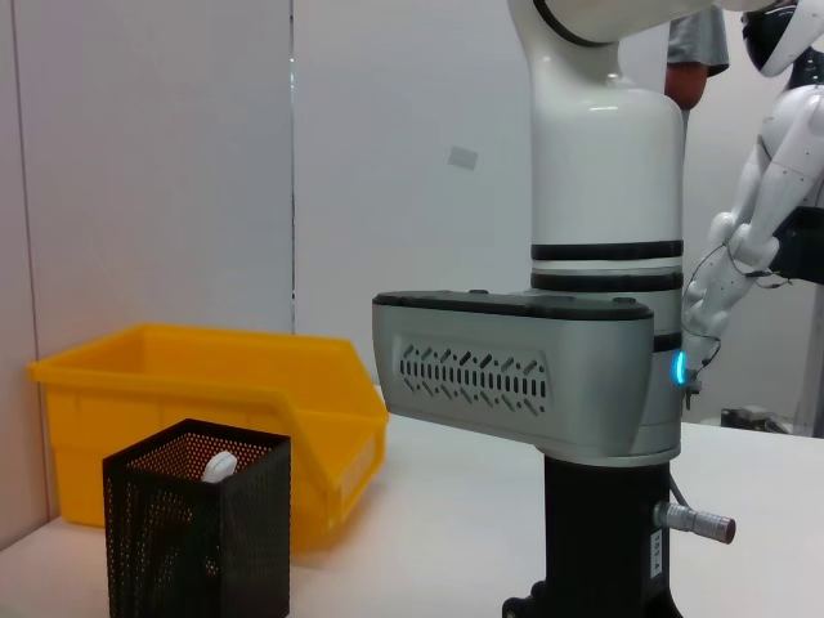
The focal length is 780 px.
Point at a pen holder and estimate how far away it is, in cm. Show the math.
Position in the image: (196, 547)
Endpoints: (106, 518), (289, 518)
Span in the image = 289 - 106 = 183 px
Real span ≈ 9.7 cm
Distance from the camera = focal length × real span / span in the image = 780 × 9.7 / 183 = 41.3 cm
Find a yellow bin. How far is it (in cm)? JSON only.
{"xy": [119, 389], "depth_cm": 52.0}
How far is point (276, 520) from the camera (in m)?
0.436
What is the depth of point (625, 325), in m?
0.281
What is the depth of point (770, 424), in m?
2.151
